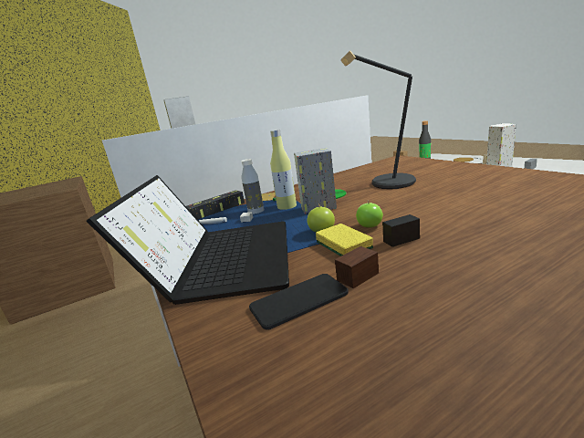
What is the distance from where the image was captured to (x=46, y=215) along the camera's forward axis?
1872 millimetres

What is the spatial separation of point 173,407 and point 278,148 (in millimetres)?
1026

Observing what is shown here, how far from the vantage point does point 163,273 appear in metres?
0.600

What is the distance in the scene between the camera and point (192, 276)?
64.5 cm

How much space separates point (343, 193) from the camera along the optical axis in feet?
3.424

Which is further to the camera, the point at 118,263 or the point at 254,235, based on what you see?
the point at 118,263

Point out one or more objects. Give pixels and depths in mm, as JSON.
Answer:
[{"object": "laptop", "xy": [191, 249], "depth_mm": 736}, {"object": "bottle", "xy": [251, 187], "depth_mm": 964}, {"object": "box", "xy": [316, 179], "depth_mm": 896}, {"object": "block", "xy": [357, 266], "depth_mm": 548}]

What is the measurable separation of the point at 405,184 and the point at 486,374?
72.7cm

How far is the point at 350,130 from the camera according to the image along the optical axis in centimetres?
155.3

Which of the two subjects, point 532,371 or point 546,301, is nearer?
point 532,371

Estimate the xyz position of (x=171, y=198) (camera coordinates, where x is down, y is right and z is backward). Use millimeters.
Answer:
(-50, -294, -799)

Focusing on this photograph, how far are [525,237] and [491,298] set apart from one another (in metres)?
0.233

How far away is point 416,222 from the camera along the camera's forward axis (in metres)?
0.674

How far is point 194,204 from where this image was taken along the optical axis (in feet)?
3.375

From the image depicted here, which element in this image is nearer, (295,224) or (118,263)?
(295,224)

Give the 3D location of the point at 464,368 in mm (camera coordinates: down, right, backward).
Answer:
(171, 197, -376)

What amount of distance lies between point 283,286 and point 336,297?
9.9 cm

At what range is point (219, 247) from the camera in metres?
0.760
